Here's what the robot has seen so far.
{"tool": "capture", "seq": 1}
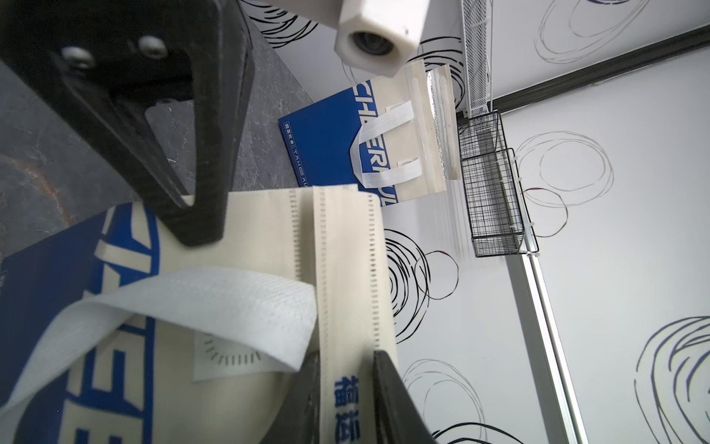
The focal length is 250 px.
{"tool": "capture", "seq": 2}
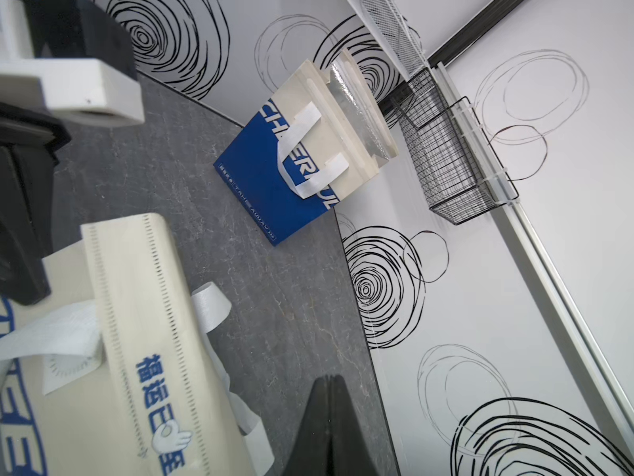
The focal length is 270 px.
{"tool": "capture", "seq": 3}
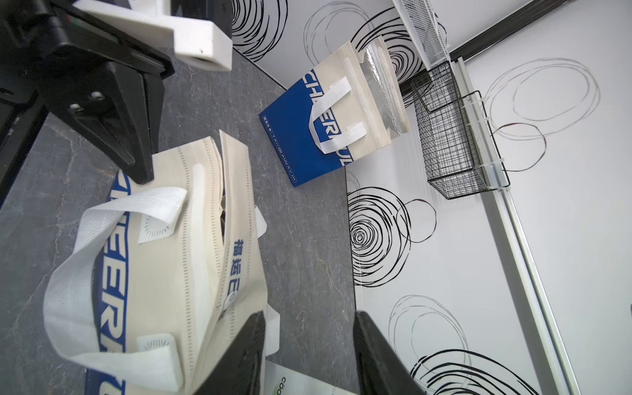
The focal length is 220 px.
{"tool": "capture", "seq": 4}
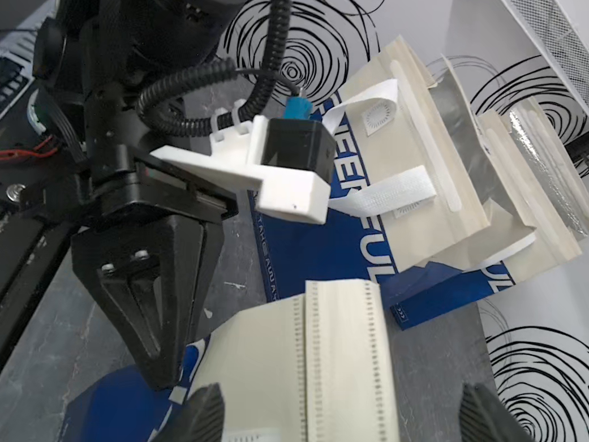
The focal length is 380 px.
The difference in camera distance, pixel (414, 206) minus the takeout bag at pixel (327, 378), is 16.5 cm.
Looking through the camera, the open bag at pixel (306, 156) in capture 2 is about 45.6 cm away.
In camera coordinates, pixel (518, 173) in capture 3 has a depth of 52.3 cm.
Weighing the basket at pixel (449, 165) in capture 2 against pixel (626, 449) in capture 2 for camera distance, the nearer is pixel (626, 449) in capture 2.
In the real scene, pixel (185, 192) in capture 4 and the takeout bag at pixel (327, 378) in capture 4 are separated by 11.9 cm, point to point.
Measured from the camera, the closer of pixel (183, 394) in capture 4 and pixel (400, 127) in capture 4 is pixel (183, 394) in capture 4.
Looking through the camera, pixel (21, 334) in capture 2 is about 13.9 cm away.
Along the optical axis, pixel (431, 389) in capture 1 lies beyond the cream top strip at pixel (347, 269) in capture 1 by 50.1 cm.
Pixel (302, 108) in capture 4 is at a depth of 20.5 cm.
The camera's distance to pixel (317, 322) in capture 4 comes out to 15.6 cm.
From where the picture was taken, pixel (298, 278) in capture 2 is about 59.9 cm away.
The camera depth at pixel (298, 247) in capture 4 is 41.7 cm.
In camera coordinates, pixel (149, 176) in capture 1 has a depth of 9.0 cm.
